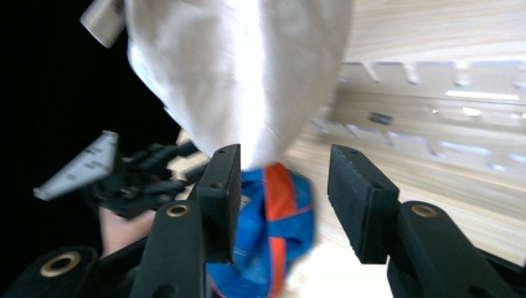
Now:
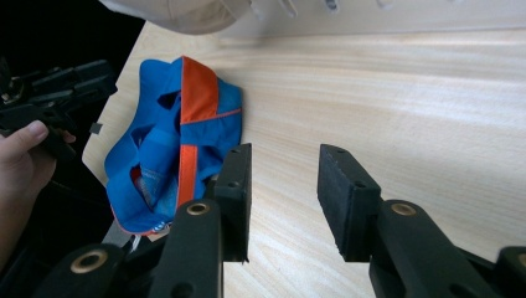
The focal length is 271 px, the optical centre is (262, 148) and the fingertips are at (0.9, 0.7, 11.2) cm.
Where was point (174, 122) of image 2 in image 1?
[258, 212]
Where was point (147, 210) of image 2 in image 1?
[235, 276]
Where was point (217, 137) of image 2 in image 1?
[298, 229]
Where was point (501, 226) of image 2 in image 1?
out of view
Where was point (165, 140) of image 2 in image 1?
[251, 226]
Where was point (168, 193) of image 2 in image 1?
[252, 263]
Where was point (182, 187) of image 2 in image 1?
[274, 269]
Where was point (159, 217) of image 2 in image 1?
[247, 284]
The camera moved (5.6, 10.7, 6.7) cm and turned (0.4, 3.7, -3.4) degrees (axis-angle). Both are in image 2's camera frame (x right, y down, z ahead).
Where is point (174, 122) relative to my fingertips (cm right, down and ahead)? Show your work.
In image 1: (258, 212)
Lens distortion: small
With the camera's turn undone = (258, 212) rotated by (-0.4, -3.7, 3.4) degrees = (237, 213)
Shift in y = 213 − 122 = 91 px
Pixels from centre = 213 − 148 = 65 px
Depth = (focal length × move down − pixels from centre × move ahead) / shift = (271 × 10.7 − 65 × 6.7) / 91 = (2899.7 − 435.5) / 91 = 2464.2 / 91 = 27.1 cm
Right of the camera = (x − centre x) × depth / focal length = (174 − 262) × 27.1 / 271 = -8.8 cm
Down from the camera = (y − centre y) × depth / focal length = (122 − 148) × 27.1 / 271 = -2.6 cm
Offset = (right, down, depth) − fingertips = (-8.8, -2.6, 27.1) − (0.9, 0.7, 11.2) = (-9.7, -3.3, 15.9) cm
Between the fingers? no
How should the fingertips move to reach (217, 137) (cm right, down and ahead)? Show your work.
In image 1: (298, 229)
Lens distortion: small
With the camera's turn undone = (298, 229) rotated by (-0.4, -3.7, 3.4) degrees = (275, 232)
Shift in y = 232 − 137 = 95 px
Pixels from centre = 232 − 148 = 84 px
Depth = (focal length × move down − pixels from centre × move ahead) / shift = (271 × 10.7 − 84 × 6.7) / 95 = (2899.7 − 562.8) / 95 = 2336.9 / 95 = 24.6 cm
Right of the camera = (x − centre x) × depth / focal length = (217 − 262) × 24.6 / 271 = -4.1 cm
Down from the camera = (y − centre y) × depth / focal length = (137 − 148) × 24.6 / 271 = -1.0 cm
Offset = (right, down, depth) − fingertips = (-4.1, -1.0, 24.6) − (0.9, 0.7, 11.2) = (-5.0, -1.7, 13.4) cm
Between the fingers? no
